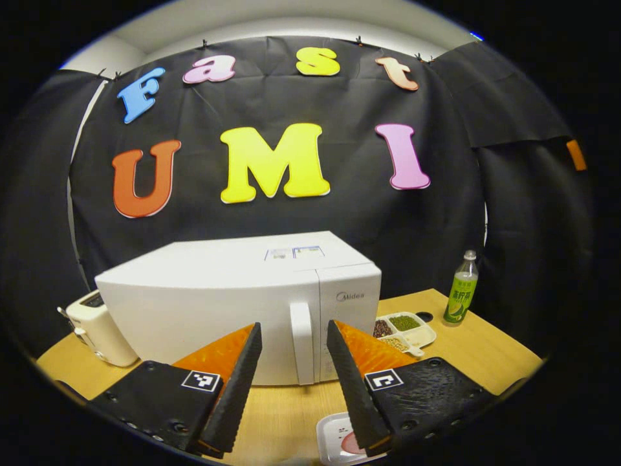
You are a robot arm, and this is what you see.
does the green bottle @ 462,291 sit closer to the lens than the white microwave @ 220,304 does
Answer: no
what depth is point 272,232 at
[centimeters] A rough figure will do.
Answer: 63 cm
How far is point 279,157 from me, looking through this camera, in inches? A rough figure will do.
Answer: 24 in
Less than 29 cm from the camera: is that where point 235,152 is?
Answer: no
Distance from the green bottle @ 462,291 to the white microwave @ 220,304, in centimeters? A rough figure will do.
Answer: 46 cm
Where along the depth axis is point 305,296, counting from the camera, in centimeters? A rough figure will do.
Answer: 21 cm
